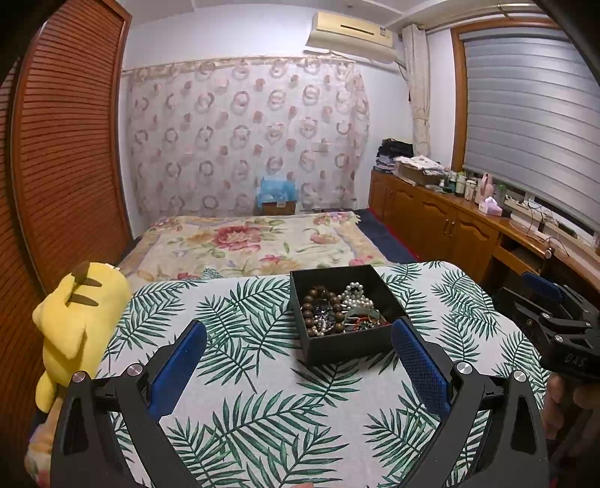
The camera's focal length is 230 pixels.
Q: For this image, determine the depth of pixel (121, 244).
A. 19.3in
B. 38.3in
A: B
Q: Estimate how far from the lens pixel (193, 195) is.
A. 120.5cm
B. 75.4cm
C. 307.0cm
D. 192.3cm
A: D
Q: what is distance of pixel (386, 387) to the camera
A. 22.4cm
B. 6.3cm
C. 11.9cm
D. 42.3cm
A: A
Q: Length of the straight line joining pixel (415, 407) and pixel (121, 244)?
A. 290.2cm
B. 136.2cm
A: B
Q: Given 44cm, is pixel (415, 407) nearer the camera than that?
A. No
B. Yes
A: B
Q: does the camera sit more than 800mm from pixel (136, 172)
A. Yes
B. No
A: A
